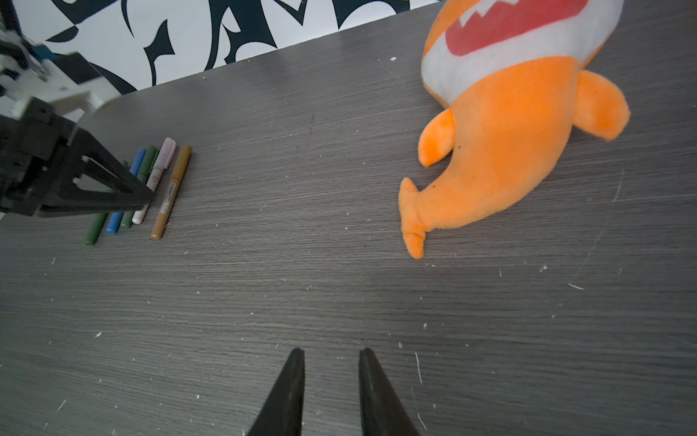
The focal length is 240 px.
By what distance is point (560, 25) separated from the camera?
0.149 meters

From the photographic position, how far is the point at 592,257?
0.160 m

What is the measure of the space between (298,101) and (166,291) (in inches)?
10.72

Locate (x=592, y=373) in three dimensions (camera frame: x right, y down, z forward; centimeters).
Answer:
(14.5, 7.9, 13.5)

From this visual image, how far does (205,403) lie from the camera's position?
191 millimetres

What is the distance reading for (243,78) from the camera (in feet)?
1.393

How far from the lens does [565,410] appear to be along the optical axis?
132 millimetres

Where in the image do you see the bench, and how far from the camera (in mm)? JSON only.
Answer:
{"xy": [339, 264], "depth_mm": 210}

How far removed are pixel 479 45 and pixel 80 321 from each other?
0.453m

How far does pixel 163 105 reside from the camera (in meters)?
0.471

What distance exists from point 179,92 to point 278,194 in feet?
1.239

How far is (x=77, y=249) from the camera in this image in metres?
0.337

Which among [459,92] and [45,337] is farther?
[45,337]

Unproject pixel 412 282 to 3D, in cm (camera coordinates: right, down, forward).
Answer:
(6.0, 4.4, 18.6)

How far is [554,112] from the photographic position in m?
0.150

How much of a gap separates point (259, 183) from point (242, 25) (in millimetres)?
347

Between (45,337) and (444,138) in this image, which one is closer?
(444,138)

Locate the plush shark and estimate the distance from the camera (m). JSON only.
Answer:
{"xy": [509, 132], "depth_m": 0.156}

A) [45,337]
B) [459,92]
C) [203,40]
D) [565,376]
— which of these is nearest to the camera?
[565,376]
